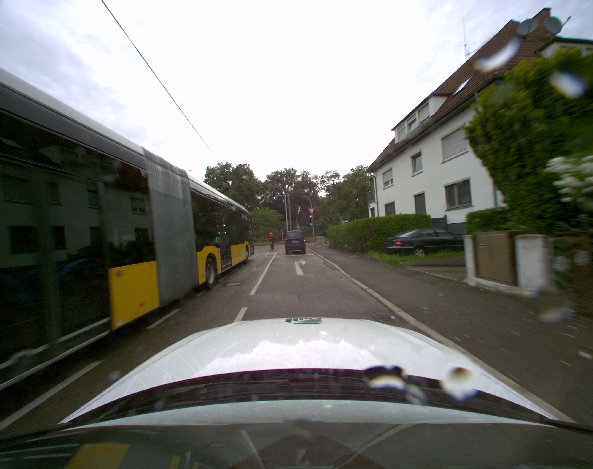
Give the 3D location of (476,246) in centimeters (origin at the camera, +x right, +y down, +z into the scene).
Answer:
(416, 31, 526)

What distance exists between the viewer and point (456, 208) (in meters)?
12.6

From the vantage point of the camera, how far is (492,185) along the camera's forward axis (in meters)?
5.34

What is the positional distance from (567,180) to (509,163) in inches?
57.9

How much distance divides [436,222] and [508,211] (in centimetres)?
835

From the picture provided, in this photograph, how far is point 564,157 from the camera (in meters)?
3.81

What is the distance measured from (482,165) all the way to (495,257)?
2247 mm

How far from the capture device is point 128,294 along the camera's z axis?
3.44m

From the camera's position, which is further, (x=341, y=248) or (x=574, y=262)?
(x=341, y=248)

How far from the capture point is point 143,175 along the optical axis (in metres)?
4.04

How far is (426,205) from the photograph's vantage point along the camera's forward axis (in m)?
14.8

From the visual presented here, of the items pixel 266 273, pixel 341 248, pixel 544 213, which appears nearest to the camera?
pixel 544 213

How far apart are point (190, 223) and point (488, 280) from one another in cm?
720

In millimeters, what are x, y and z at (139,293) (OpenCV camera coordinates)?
(-2640, 975, 3628)

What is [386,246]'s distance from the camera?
10640mm

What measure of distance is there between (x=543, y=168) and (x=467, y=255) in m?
2.55

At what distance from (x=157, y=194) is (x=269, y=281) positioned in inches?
166

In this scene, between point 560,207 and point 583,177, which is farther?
point 560,207

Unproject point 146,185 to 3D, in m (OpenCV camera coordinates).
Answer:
(-2.84, -0.86, 4.07)

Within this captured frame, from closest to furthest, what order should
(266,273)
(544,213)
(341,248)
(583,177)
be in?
(583,177)
(544,213)
(266,273)
(341,248)

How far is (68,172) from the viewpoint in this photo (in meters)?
2.69

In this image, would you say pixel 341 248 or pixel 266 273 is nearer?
pixel 266 273

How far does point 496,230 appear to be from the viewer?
529 cm
